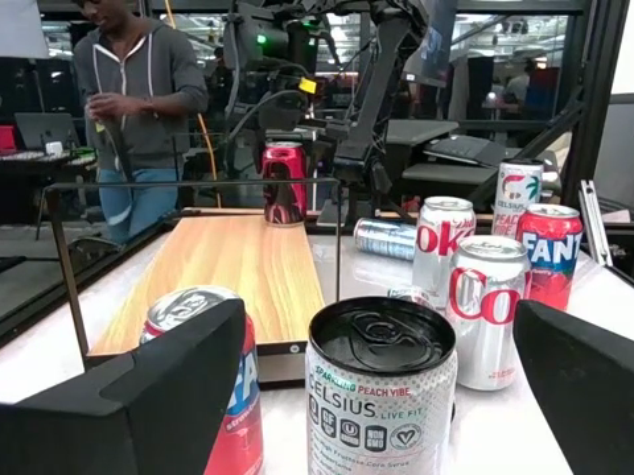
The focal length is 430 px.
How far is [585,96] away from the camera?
648 mm

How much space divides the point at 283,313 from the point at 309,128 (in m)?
0.33

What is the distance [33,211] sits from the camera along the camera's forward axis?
11.848ft

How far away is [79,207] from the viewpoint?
11.912 ft

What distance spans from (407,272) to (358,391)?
0.47 m

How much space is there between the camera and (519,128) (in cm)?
328.3

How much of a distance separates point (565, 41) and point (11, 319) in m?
3.82

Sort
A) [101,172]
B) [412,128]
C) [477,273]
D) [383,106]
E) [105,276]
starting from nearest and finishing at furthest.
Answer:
[477,273] < [105,276] < [383,106] < [412,128] < [101,172]

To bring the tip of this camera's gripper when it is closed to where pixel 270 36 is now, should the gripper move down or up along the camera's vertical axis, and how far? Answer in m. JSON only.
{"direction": "up", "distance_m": 0.268}

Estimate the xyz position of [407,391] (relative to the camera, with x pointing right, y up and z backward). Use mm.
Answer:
(29, -49, -134)

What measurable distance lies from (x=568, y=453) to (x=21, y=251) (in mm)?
3732

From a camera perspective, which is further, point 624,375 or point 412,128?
point 412,128

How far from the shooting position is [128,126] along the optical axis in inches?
67.42

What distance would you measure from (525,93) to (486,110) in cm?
31.5

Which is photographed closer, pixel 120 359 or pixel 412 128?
pixel 120 359

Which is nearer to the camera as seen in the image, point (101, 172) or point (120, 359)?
point (120, 359)

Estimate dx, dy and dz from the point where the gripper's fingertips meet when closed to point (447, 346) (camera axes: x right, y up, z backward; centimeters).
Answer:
(3.0, -1.8, -3.9)

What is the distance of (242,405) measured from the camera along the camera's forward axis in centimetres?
24.3

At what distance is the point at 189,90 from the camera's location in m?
1.63

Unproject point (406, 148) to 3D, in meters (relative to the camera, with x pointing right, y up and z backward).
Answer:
(0.216, 0.215, -1.024)

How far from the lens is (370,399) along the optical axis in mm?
134

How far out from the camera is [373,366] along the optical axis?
0.14 m

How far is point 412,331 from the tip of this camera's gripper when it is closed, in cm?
5.4

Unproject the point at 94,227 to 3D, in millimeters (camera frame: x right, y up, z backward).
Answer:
(-1704, 76, -3357)

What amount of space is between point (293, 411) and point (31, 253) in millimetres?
3379

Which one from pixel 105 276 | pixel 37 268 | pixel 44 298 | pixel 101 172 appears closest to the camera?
pixel 44 298

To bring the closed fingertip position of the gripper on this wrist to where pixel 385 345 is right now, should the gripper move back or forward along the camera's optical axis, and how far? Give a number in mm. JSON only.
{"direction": "forward", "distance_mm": 41}
